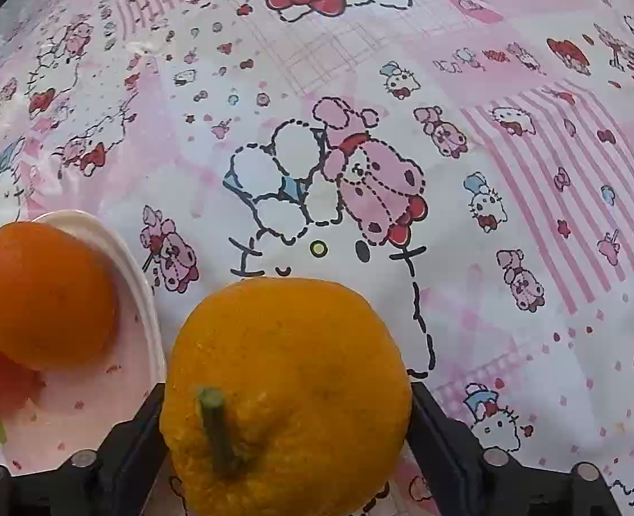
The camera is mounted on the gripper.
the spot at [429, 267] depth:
13.9cm
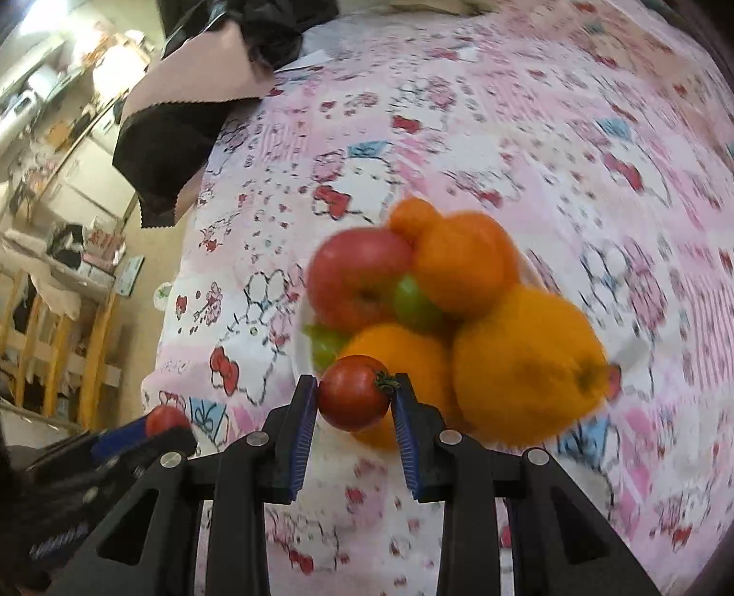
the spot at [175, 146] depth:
34.6cm
